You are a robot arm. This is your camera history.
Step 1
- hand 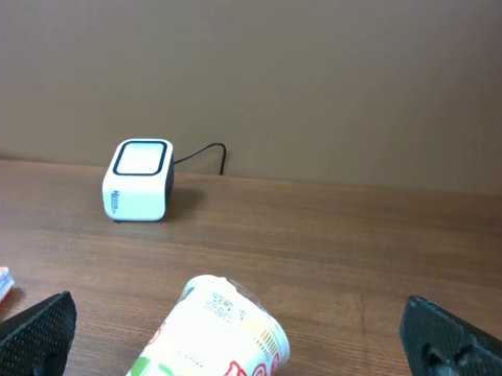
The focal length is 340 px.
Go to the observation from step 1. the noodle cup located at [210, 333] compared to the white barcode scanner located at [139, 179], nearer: The noodle cup
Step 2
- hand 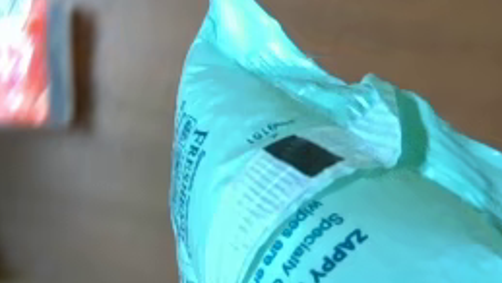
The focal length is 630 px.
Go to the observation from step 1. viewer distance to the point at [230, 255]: 16.8 inches
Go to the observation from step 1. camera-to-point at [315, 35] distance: 20.9 inches
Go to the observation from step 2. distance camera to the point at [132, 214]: 14.9 inches
